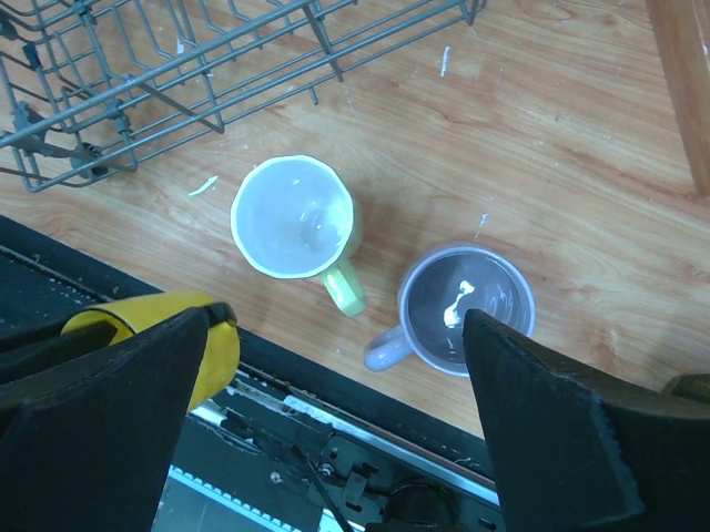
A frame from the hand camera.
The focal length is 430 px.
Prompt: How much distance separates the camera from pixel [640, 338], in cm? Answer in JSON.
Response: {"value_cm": 35.6}

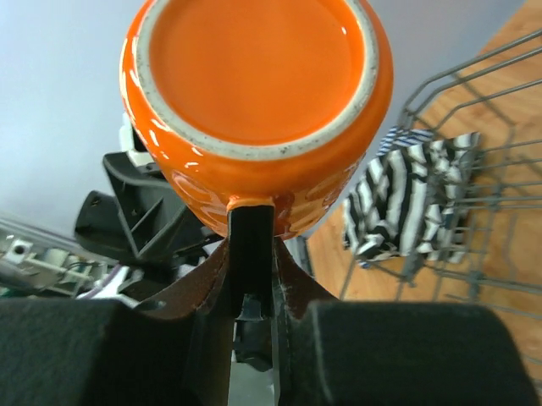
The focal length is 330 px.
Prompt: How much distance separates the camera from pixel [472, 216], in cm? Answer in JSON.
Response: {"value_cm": 43.5}

